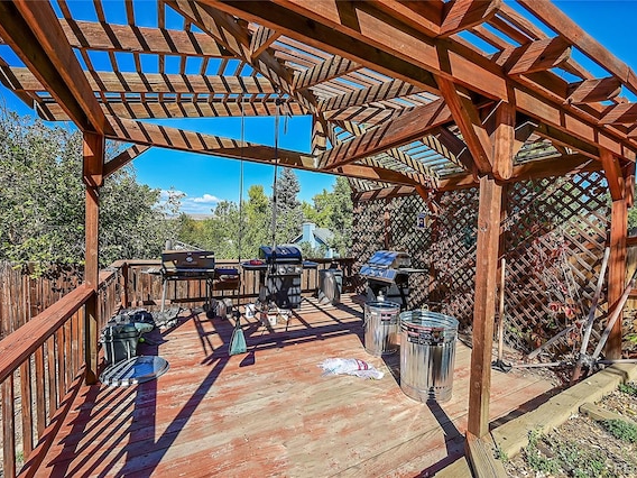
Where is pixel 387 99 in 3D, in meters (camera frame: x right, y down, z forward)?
(0.62, -1.26, 2.94)

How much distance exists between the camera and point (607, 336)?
3147mm

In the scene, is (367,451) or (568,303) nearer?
(367,451)

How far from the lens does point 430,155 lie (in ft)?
18.1

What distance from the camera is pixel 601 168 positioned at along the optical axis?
134 inches

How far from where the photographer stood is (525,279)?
4174 mm

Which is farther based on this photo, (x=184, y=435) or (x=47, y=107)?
(x=47, y=107)

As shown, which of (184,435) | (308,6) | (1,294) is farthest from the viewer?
(1,294)

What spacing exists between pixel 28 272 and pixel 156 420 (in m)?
5.04

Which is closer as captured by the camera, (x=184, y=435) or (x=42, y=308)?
(x=184, y=435)

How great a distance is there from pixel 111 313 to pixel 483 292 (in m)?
4.51

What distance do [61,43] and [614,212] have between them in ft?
15.7

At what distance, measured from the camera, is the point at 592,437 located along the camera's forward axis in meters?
2.14

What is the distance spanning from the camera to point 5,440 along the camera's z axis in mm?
1517

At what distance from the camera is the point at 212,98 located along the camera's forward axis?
3.91m

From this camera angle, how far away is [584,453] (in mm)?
1954

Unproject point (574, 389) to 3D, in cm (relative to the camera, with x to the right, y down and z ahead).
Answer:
(213, 125, 267)

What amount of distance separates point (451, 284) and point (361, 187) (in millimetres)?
2934

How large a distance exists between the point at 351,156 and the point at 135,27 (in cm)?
210

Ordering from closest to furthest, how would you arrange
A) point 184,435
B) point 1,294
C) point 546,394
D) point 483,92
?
point 483,92, point 184,435, point 546,394, point 1,294

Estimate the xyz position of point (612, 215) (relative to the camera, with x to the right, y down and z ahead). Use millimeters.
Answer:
(3098, -241, 3358)

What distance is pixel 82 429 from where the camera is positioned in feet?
7.72

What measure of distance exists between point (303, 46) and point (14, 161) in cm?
628
